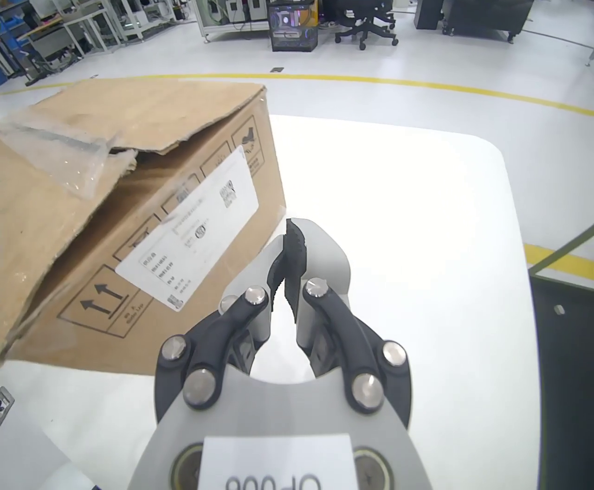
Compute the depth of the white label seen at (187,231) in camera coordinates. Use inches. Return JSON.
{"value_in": 6.5}

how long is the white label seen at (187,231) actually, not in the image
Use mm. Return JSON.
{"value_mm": 127}

